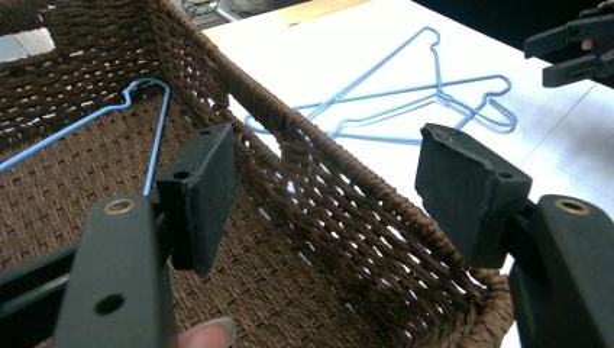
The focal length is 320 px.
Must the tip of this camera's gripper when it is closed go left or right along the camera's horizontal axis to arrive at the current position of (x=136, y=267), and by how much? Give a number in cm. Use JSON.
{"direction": "left", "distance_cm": 3.5}

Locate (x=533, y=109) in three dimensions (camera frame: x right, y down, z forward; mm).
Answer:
(310, -89, 427)

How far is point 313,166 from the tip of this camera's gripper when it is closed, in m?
0.091

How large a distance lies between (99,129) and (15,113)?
0.224 ft

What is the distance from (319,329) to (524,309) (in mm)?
172

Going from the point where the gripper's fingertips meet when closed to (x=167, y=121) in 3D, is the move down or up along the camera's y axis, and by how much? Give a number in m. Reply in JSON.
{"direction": "up", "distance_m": 0.052}

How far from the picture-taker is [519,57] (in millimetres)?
520

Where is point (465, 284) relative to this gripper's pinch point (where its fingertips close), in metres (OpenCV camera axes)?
(0.066, 0.054, 0.032)

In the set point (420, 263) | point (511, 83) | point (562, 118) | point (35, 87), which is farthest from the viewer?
point (511, 83)

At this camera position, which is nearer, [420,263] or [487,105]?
[420,263]

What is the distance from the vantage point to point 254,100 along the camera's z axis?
21.9 centimetres

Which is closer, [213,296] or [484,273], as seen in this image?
[484,273]

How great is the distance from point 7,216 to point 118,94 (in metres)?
0.159

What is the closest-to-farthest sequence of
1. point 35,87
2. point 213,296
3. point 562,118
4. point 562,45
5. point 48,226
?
point 213,296 < point 48,226 < point 35,87 < point 562,45 < point 562,118

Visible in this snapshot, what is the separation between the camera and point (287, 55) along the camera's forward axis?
0.454 metres

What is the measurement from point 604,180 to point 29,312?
0.483m

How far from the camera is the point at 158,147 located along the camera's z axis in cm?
30.8

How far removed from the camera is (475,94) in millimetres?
437

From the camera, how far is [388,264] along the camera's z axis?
175 mm

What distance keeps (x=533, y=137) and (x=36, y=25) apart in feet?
1.742

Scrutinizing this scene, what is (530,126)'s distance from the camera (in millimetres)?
401

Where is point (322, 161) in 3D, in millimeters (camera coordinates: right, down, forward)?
(9, -8, 190)

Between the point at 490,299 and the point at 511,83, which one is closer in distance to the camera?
the point at 490,299

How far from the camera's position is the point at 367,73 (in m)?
0.444

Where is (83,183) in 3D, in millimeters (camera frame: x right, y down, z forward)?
(-197, 8, 275)

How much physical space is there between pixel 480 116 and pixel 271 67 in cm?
28.3

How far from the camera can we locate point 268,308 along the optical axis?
0.732 feet
